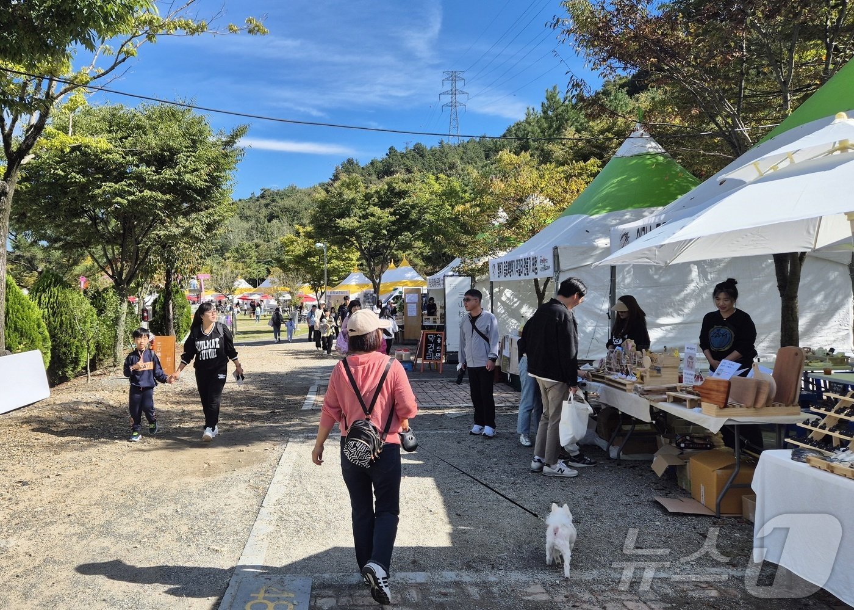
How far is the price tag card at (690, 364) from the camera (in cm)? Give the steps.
Edges: (690, 343), (688, 385)
Real size ≈ 37.2 cm
Size in pixels = √((690 − 688)² + (385 − 343)²) = 42 px
Focal length ≈ 600 px
Depth = focal length × real size ÷ size in pixels = 600 × 37.2 ÷ 42 = 531.4 cm
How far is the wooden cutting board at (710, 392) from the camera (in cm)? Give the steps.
Edges: (694, 387), (729, 394)
Real size ≈ 26.6 cm
Size in pixels = √((729 − 694)² + (394 − 387)²) = 36 px
Depth = focal length × real size ÷ size in pixels = 600 × 26.6 ÷ 36 = 443.3 cm
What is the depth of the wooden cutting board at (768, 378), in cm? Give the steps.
Edges: (757, 364), (768, 406)
Real size ≈ 32.2 cm
Size in pixels = √((768 − 757)² + (406 − 364)²) = 43 px
Depth = focal length × real size ÷ size in pixels = 600 × 32.2 ÷ 43 = 449.3 cm
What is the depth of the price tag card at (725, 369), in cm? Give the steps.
Edges: (714, 371), (742, 371)
Real size ≈ 22.9 cm
Size in pixels = 742 − 714 = 28 px
Depth = focal length × real size ÷ size in pixels = 600 × 22.9 ÷ 28 = 490.7 cm
